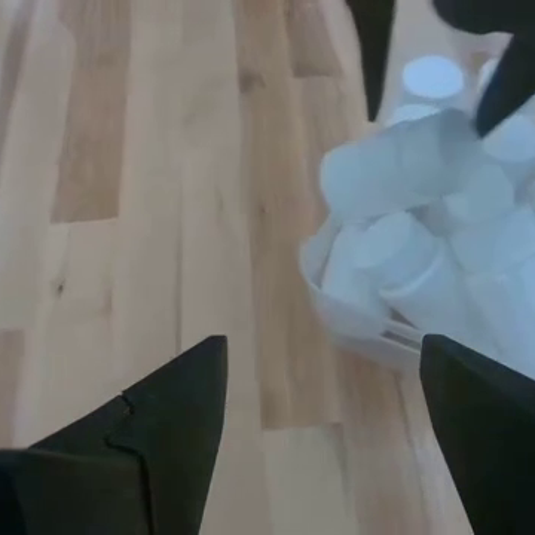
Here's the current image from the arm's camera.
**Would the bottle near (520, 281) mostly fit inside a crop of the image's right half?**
Yes.

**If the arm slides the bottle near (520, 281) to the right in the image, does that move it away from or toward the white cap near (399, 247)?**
Away from.

